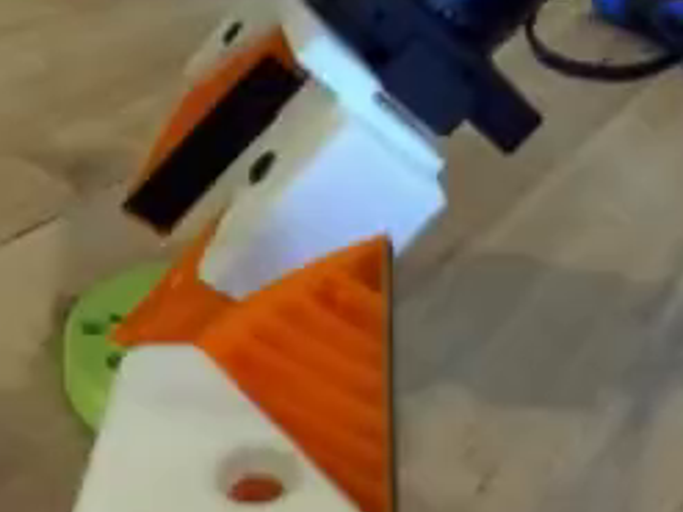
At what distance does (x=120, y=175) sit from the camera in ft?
1.521

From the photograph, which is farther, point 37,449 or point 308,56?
point 37,449

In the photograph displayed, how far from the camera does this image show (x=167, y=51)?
56.5 cm

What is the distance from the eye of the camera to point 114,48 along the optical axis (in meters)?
0.553

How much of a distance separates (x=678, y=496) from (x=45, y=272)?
0.855 feet

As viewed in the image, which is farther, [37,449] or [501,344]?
[501,344]

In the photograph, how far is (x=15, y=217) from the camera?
0.427 m

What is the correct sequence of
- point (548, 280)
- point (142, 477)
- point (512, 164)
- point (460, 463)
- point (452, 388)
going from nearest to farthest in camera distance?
point (142, 477) → point (460, 463) → point (452, 388) → point (548, 280) → point (512, 164)

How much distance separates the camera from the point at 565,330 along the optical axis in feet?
1.455

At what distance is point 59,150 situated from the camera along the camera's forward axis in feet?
1.540

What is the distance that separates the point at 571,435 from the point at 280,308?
0.887 ft

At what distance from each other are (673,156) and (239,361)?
0.512 m

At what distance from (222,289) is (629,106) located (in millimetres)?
453

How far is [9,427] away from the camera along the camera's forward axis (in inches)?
13.50

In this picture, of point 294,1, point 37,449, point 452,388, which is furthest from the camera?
point 452,388

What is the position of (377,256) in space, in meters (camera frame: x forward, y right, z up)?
(0.165, 0.006, 0.000)

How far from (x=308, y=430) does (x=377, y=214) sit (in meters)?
0.121

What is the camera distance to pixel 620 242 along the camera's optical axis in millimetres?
509

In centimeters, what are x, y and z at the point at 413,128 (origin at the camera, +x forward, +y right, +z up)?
(24.9, 1.8, 3.2)

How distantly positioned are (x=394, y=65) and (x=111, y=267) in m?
0.208

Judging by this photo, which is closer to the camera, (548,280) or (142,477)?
(142,477)

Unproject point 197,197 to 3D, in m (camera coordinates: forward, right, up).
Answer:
(0.344, -0.049, 0.020)

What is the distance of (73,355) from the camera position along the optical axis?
1.144 ft
